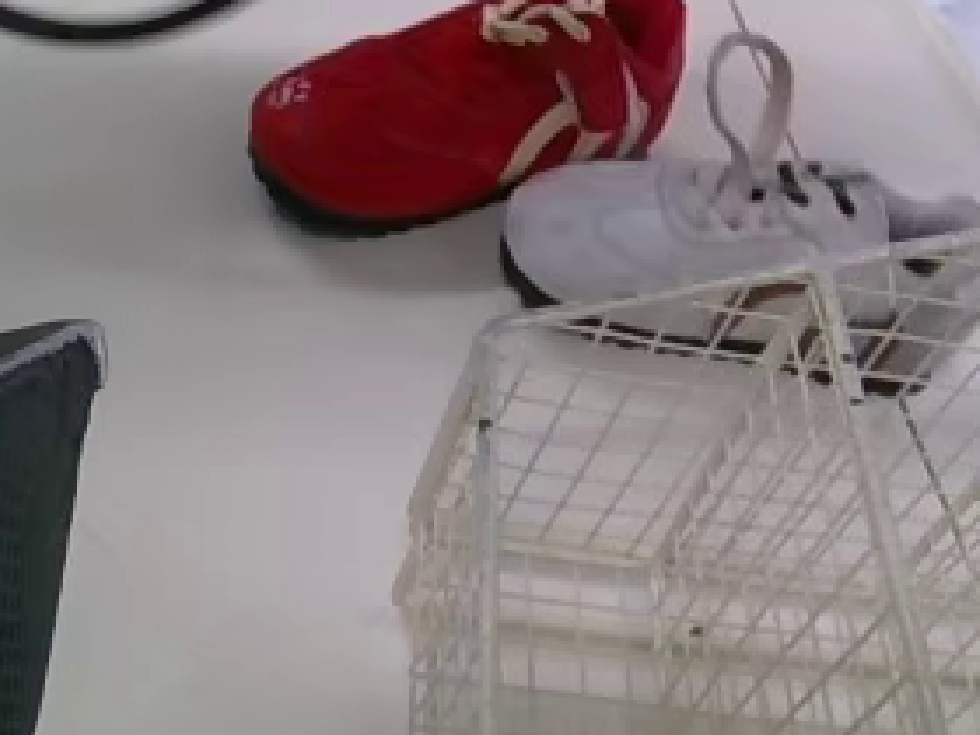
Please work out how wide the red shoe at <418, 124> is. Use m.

Close to 0.062 m.

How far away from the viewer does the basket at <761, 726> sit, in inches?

Approximately 13.3 in.

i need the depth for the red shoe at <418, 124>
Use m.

It's 0.418 m away.

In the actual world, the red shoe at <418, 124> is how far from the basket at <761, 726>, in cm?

That's roughly 20.0 cm.

